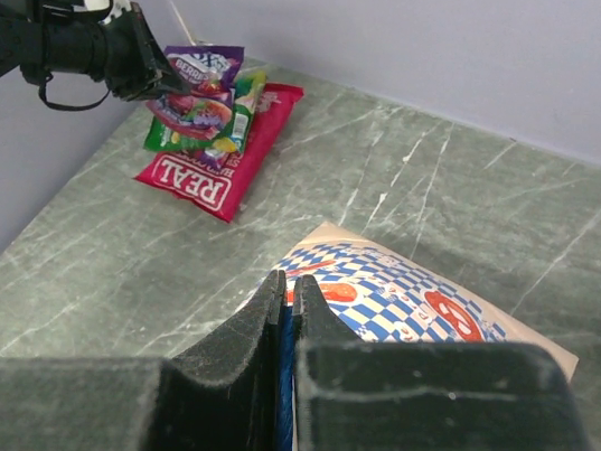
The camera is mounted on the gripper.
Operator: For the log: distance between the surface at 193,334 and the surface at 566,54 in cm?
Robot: ~56.2 cm
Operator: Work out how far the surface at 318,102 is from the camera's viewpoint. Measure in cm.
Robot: ~73.5 cm
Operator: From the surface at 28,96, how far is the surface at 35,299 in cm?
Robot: ~31.5 cm
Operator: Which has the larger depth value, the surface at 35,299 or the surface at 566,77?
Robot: the surface at 35,299
